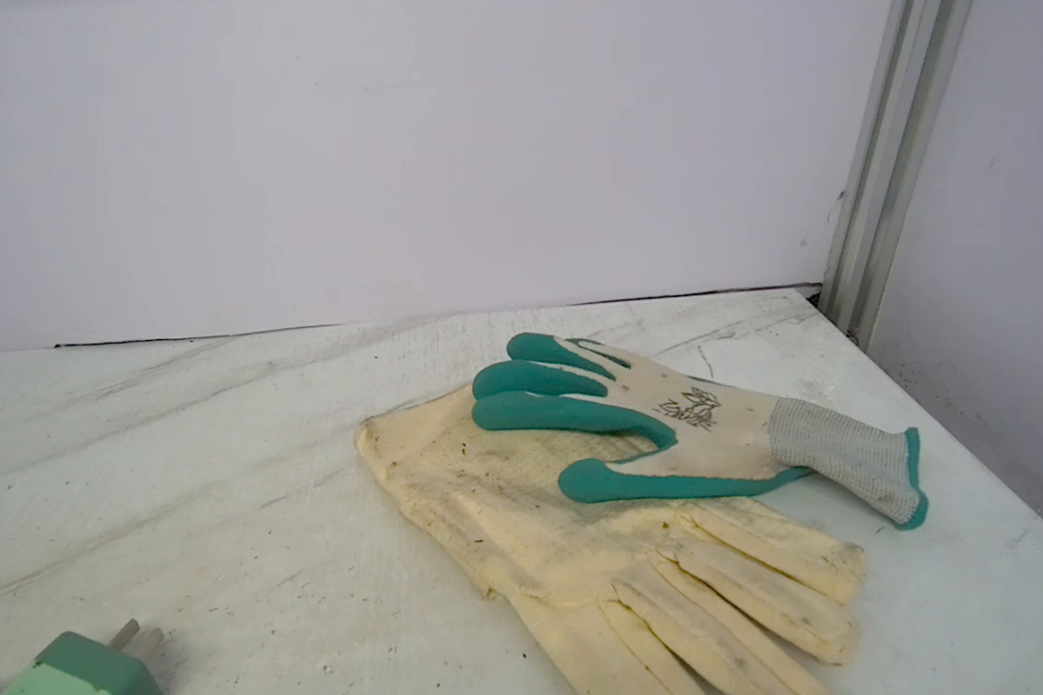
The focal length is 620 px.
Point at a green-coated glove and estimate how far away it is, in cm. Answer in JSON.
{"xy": [738, 440], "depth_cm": 31.7}
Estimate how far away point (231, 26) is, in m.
0.373
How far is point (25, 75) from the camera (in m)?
0.374
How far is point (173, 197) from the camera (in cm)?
41.8
